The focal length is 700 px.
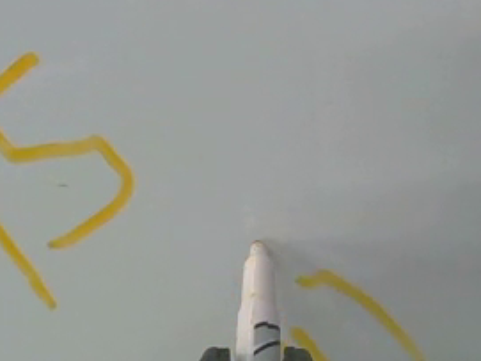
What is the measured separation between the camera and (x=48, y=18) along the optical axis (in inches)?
7.02

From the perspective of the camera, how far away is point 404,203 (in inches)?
7.40

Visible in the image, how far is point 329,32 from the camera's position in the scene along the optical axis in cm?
17.7

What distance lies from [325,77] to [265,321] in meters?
0.07

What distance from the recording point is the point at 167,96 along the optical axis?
183 millimetres

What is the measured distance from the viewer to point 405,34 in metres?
0.18

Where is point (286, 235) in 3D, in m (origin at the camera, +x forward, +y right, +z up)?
(0.192, 0.013, -0.015)

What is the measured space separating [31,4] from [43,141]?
33mm

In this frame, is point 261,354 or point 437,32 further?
point 437,32

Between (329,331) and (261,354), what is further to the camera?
(329,331)

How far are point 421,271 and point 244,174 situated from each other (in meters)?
0.06

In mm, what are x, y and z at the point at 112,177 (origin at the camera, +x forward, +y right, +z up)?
(189, -33, 1)

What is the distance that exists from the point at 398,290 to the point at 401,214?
0.02 m

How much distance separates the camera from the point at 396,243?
0.19 meters

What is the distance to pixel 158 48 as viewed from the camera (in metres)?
0.18

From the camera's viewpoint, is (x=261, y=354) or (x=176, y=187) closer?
(x=261, y=354)

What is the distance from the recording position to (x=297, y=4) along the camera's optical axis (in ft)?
0.58
